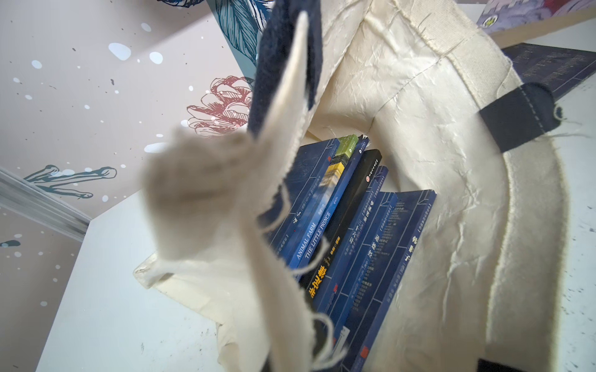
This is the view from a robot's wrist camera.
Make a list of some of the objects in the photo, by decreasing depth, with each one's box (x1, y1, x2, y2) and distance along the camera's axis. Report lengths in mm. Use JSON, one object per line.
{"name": "dark blue book", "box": [327, 192, 398, 344], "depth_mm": 218}
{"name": "black book", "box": [300, 149, 382, 303], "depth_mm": 210}
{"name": "dark blue book", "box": [287, 135, 359, 269], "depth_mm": 208}
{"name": "blue paperback book", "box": [287, 138, 369, 269], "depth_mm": 201}
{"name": "dark blue book", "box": [334, 190, 436, 372], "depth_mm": 194}

